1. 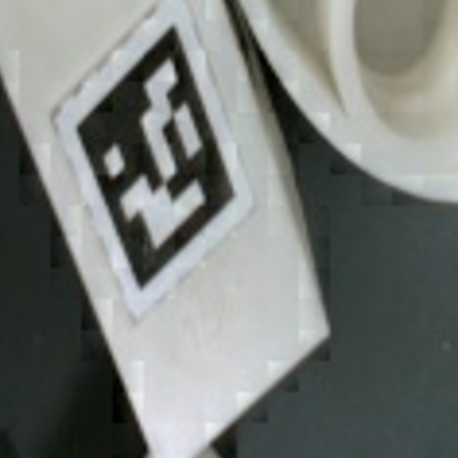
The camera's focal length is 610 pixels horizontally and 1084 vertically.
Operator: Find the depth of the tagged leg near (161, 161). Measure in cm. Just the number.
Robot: 10.5
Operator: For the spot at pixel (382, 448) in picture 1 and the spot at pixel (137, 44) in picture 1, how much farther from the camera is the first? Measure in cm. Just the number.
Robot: 5.3
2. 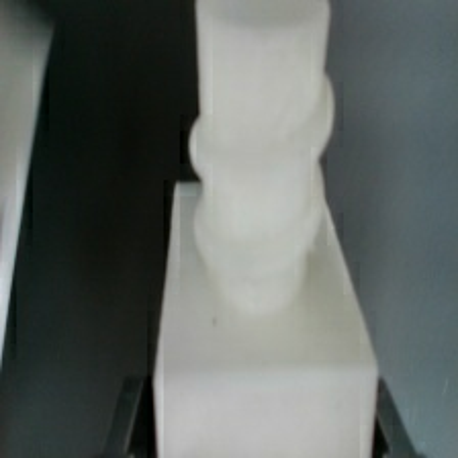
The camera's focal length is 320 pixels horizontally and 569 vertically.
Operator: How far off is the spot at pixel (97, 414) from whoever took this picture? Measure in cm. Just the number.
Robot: 11.8
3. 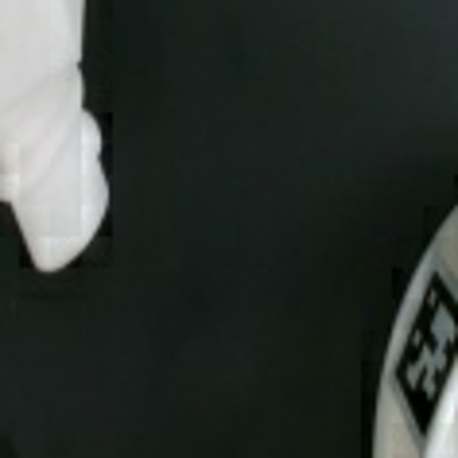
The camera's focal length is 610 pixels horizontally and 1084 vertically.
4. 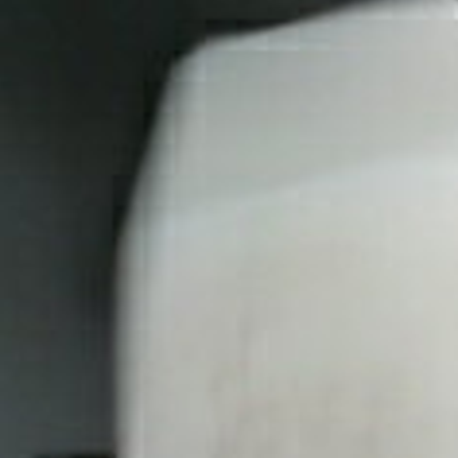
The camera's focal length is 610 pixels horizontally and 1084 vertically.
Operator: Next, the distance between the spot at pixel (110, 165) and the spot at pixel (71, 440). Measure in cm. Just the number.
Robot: 2.8
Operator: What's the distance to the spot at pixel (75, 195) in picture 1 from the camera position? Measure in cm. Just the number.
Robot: 10.6
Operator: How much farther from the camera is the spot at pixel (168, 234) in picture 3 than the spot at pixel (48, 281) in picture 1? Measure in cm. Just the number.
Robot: 2.2
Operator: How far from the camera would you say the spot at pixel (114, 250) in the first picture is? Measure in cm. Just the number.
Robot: 10.8
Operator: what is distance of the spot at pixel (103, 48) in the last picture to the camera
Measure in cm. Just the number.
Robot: 8.6
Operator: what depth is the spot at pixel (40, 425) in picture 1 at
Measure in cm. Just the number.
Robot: 15.3
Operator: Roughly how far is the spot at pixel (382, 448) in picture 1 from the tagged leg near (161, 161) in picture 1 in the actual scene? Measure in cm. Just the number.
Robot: 7.9
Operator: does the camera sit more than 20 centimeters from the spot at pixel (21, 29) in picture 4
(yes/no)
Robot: No
